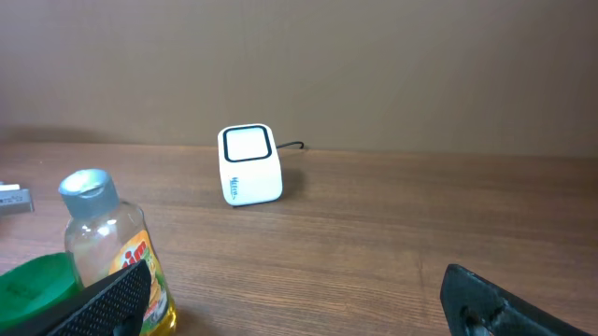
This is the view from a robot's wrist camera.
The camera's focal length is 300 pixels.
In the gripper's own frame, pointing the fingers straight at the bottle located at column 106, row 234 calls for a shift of 5.3 inches left and 2.4 inches down.
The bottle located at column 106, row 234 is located 7.1 inches from the end effector's fingertips.
